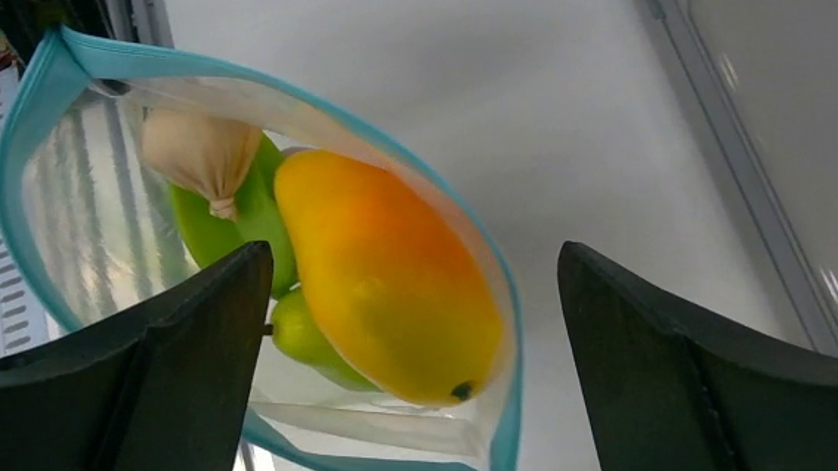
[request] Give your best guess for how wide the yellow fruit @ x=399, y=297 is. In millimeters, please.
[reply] 54 millimeters.
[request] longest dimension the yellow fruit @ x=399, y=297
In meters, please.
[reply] 0.105 meters.
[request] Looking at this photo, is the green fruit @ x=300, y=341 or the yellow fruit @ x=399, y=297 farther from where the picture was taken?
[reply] The green fruit.
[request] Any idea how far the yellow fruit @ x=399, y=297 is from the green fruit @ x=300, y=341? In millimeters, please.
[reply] 71 millimeters.
